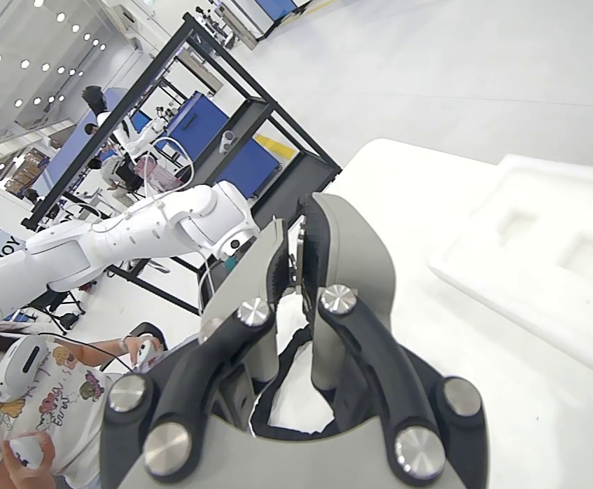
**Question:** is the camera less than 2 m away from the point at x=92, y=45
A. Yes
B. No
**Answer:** B

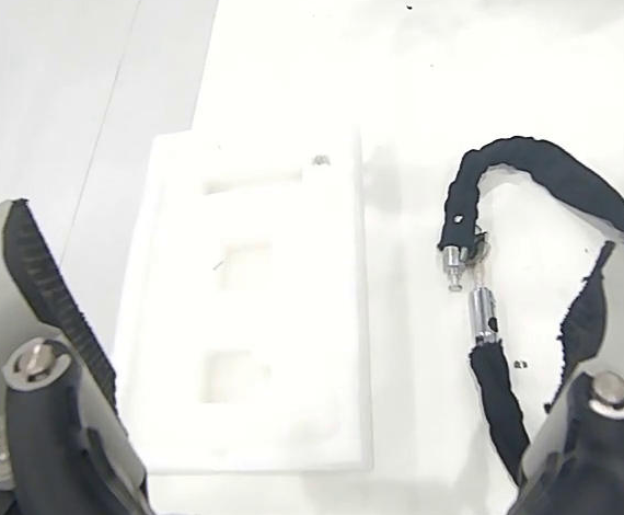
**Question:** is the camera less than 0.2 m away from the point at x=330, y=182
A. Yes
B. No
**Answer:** B

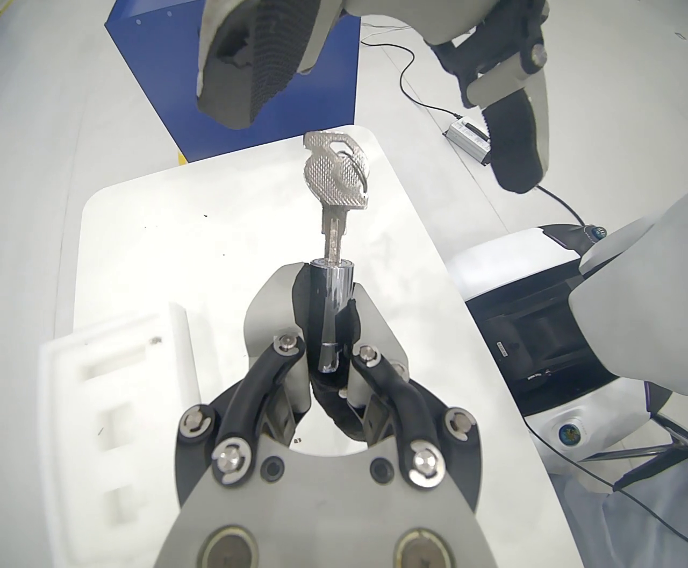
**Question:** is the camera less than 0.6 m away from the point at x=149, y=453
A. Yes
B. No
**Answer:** A

